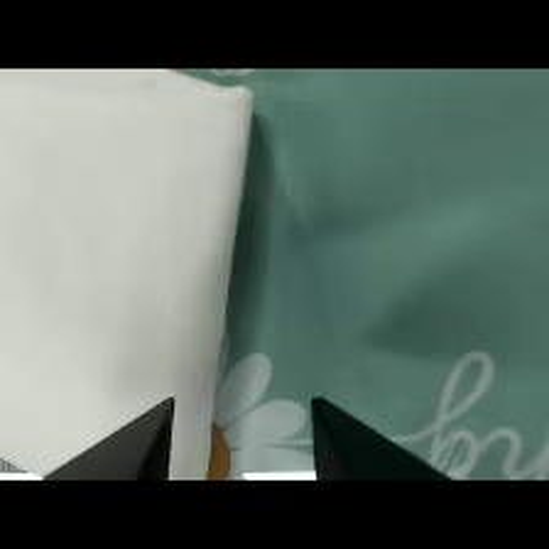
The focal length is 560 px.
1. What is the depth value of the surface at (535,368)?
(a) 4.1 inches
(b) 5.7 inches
b
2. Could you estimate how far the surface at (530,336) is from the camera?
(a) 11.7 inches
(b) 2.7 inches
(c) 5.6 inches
c
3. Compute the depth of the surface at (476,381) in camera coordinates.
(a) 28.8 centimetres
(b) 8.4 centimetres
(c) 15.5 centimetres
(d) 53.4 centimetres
c
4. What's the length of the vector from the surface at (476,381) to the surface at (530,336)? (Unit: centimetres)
2.0 centimetres.
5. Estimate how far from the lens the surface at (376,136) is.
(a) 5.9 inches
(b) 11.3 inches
a
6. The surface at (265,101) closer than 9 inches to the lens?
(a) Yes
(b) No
a
